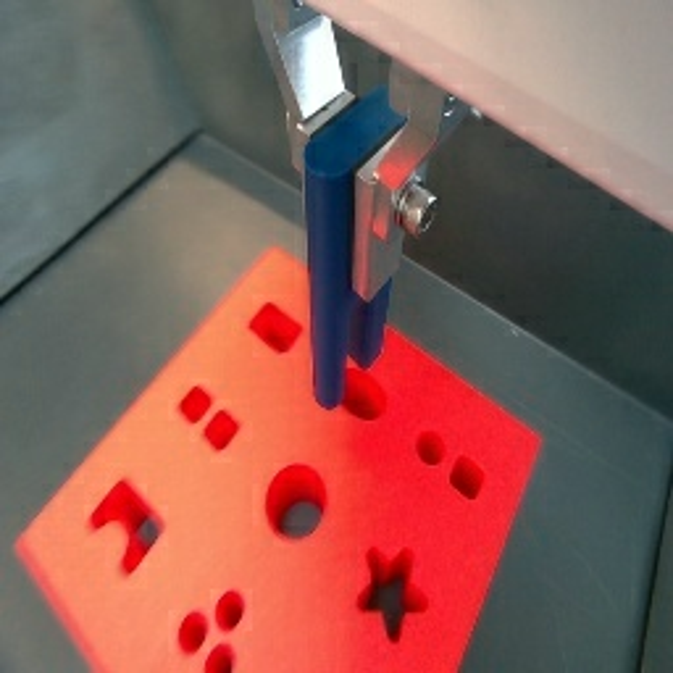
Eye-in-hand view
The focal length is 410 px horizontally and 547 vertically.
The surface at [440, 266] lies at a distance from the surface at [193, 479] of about 26 cm.
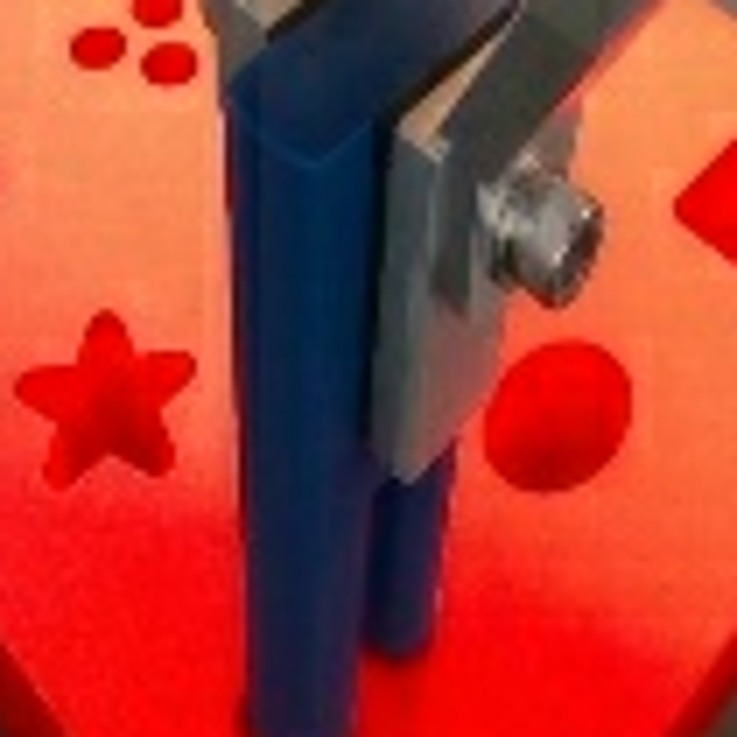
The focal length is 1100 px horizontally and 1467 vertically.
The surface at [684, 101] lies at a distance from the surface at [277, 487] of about 18 cm.
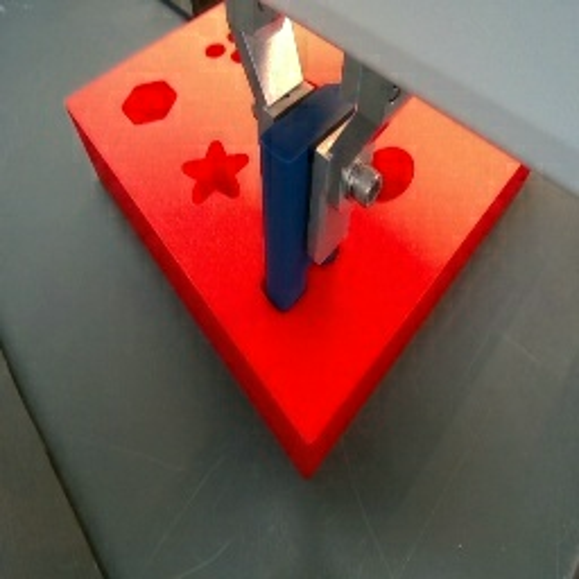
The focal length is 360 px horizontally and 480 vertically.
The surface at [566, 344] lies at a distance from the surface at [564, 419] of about 4 cm.
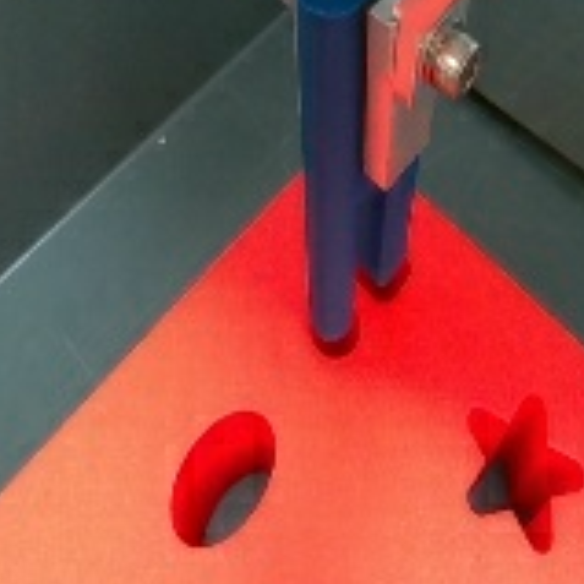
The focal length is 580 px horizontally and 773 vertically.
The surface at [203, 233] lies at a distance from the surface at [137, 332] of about 5 cm.
